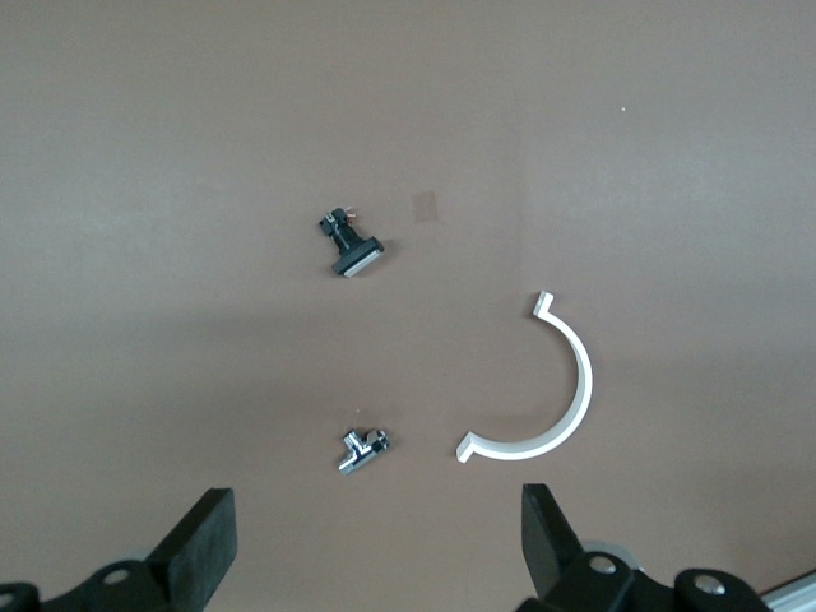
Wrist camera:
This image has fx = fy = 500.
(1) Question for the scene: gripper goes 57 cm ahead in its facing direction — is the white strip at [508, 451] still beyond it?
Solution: no
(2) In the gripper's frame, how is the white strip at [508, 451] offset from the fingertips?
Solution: Move the gripper 4.3 in to the right, 4.5 in down and 13.4 in forward.
